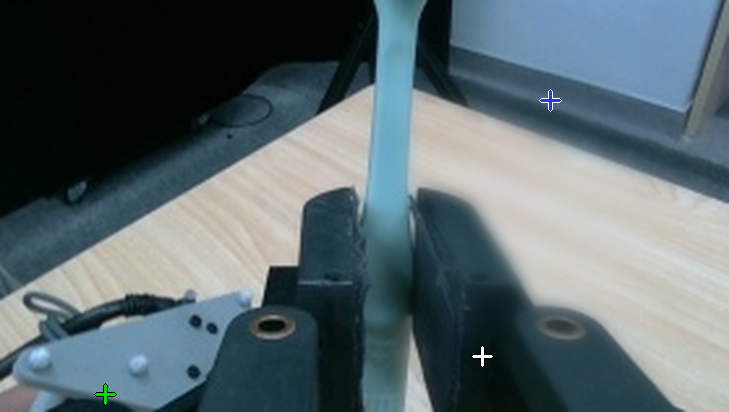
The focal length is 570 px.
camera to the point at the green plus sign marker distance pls 0.5 ft or so.
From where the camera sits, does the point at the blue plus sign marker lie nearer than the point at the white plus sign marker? No
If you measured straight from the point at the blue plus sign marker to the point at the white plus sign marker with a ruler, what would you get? Around 5.6 ft.
